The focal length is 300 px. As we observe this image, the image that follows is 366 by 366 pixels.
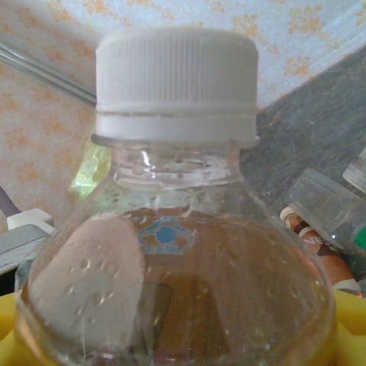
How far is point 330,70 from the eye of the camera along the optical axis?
518 mm

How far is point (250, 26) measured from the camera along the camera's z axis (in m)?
0.501

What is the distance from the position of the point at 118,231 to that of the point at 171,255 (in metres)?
0.014

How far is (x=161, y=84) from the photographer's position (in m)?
0.066

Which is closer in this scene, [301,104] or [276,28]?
[276,28]

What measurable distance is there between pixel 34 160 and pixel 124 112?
741 mm

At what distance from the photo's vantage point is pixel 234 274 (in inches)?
2.45

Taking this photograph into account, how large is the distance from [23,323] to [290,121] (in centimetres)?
56.7

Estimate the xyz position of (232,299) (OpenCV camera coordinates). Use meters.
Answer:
(0.010, 0.023, 0.059)

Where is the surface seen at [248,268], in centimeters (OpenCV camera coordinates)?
(1.4, 1.8, 6.4)

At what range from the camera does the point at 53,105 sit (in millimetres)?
768

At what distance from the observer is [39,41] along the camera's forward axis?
0.685m

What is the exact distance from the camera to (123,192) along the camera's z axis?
7.5cm

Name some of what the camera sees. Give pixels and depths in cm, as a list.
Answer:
- white-capped bottle (171, 290): 5.9 cm

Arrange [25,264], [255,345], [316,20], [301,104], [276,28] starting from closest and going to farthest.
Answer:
1. [255,345]
2. [25,264]
3. [316,20]
4. [276,28]
5. [301,104]

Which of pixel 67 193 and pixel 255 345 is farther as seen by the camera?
pixel 67 193

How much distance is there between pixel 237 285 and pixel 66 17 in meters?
0.689

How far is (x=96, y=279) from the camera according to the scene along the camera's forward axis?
0.061m
